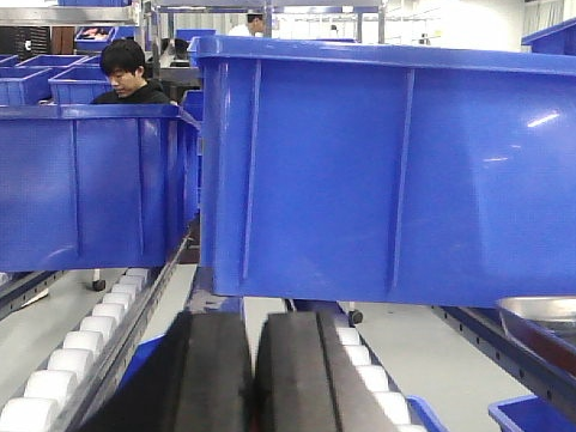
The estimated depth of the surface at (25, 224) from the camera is 59.8 cm.
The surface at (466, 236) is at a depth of 42.8 cm.
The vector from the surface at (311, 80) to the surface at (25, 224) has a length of 36.8 cm.
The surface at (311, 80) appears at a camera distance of 38.5 cm.
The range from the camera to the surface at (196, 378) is 8.6 cm.
